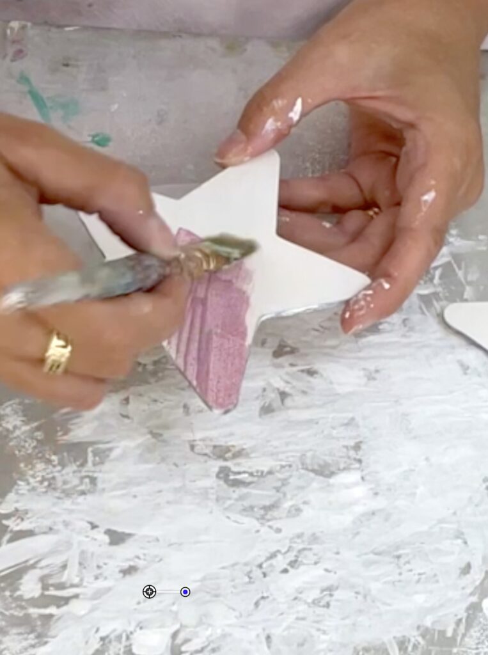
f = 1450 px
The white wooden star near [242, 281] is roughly 11.4 centimeters across.
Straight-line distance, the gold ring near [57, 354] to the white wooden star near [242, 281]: 11.4 centimeters.
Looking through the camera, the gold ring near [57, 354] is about 55.2 centimeters away.
